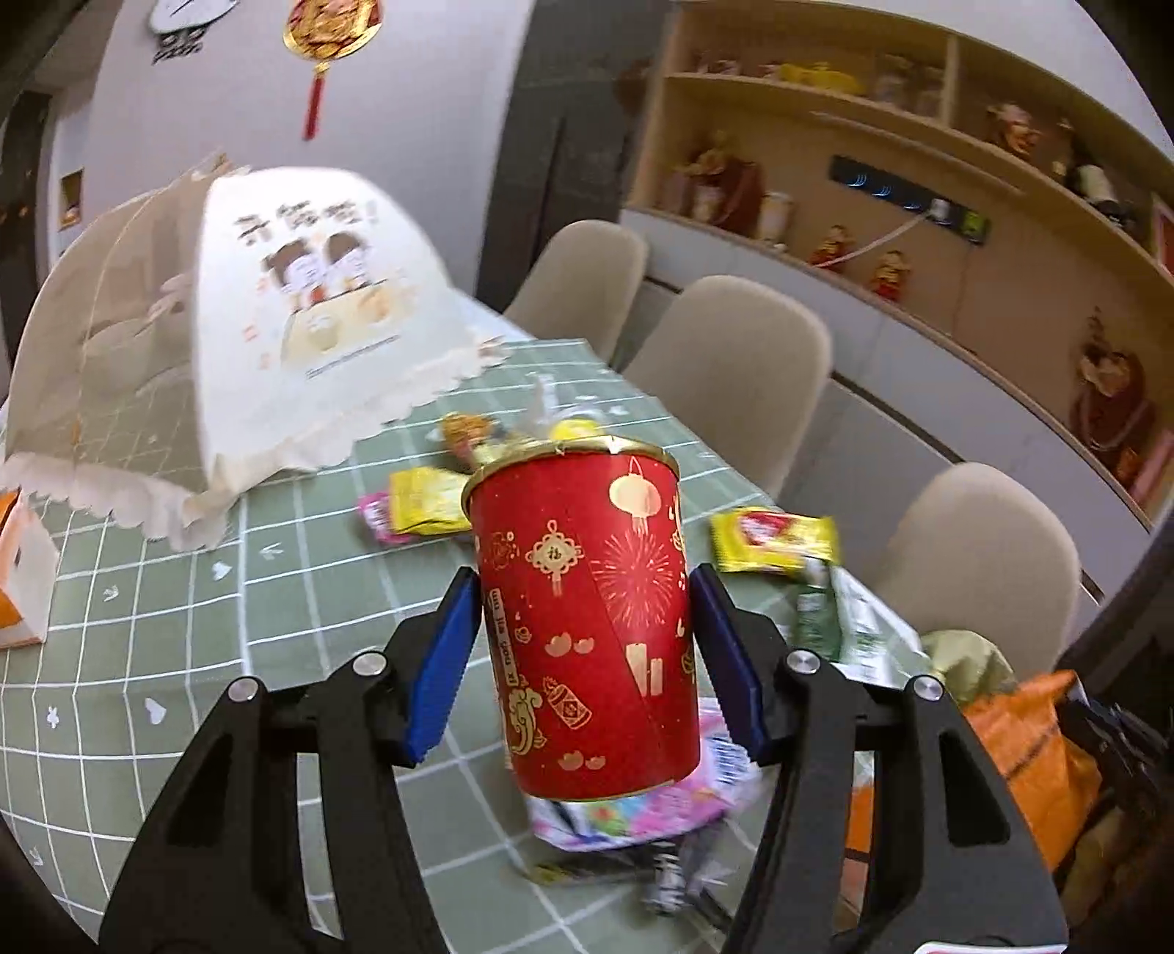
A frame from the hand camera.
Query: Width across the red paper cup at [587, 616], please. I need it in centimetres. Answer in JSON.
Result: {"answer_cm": 4.9}
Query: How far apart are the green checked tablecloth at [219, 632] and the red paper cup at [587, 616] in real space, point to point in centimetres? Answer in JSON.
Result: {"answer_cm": 23.8}
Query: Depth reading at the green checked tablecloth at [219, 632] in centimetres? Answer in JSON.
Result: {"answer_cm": 18.4}
